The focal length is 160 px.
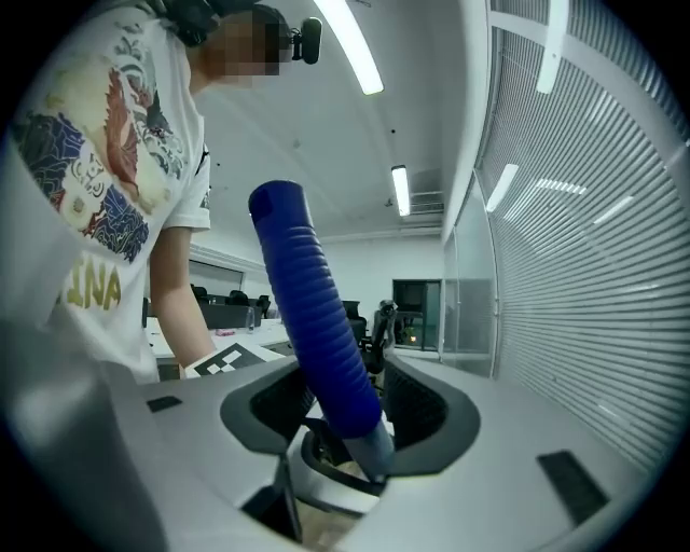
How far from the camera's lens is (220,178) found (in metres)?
2.645

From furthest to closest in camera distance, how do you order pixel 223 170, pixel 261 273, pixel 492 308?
pixel 261 273, pixel 223 170, pixel 492 308

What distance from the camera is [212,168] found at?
2.354 meters

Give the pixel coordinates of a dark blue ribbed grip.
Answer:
(313, 313)

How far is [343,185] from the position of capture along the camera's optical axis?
324.6 centimetres

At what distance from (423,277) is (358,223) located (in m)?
2.202

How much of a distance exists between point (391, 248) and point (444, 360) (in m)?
2.804

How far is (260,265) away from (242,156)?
3.202 meters

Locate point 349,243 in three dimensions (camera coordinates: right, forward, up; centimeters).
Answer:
(1.7, 446.6, 91.0)

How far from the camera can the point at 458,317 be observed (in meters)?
2.074

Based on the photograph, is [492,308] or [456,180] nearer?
[492,308]

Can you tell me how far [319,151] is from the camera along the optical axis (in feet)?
7.870

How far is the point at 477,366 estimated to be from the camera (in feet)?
3.908

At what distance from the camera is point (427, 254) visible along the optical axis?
12.149 ft

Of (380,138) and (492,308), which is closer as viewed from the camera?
(492,308)

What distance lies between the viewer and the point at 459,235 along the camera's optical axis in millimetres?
2030

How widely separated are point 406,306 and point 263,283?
4.522 meters

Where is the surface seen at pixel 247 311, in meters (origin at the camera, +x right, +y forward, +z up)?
(-1.052, 1.501, -0.365)
